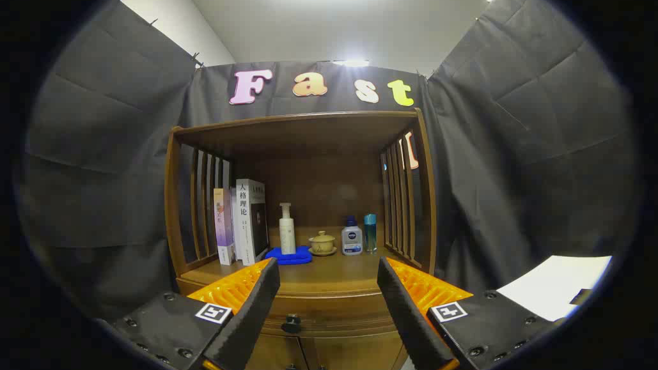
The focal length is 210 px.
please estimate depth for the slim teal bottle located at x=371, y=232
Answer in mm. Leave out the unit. 601
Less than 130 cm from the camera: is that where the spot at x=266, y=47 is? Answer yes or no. No.
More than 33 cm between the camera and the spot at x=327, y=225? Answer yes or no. Yes.
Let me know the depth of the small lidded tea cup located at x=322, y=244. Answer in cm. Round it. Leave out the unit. 58
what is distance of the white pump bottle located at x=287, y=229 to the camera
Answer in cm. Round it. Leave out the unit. 58
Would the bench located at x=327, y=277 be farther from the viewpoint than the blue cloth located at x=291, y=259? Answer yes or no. No.
